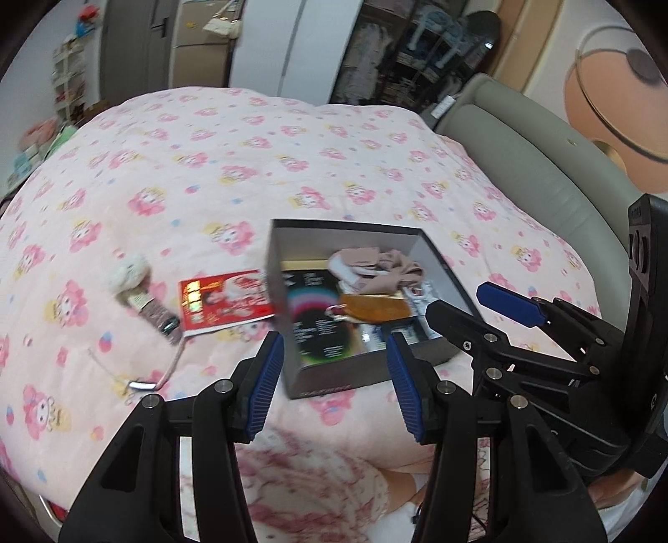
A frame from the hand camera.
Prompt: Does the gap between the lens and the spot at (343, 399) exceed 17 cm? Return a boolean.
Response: True

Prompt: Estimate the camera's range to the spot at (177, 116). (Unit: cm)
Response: Around 66.1 cm

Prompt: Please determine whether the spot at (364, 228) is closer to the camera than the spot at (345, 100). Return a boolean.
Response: True

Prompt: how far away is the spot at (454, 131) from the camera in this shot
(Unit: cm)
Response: Around 116.1 cm

